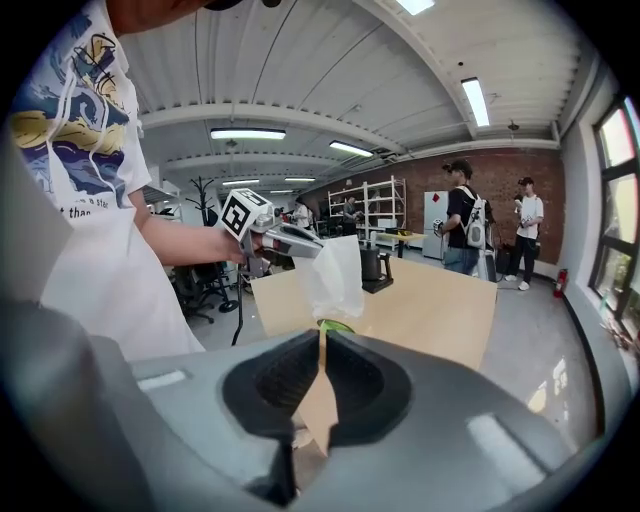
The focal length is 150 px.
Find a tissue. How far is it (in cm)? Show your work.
Position in the image: (335, 273)
Opposite edges: (300, 281), (361, 275)
Span in pixels = √((361 - 300)² + (281 - 275)²) = 61 px
Physical span ≈ 11.0 cm
Distance from the camera = focal length × physical span / span in pixels = 150 × 11.0 / 61 = 27.0 cm
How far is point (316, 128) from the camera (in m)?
2.371
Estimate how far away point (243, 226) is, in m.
0.227
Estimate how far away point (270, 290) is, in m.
0.742
